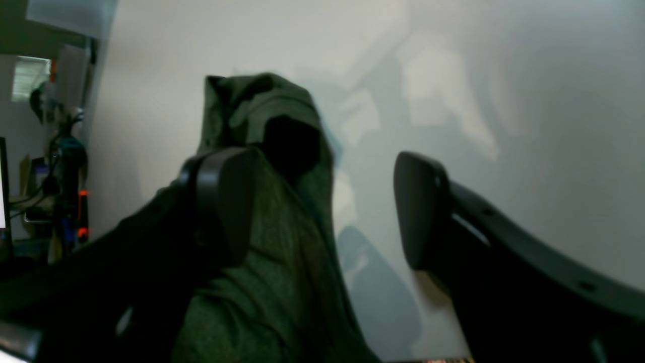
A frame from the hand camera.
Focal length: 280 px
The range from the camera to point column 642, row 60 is 0.10m.
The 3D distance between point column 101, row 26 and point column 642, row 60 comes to 0.81m.
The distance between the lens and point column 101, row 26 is 0.58m.
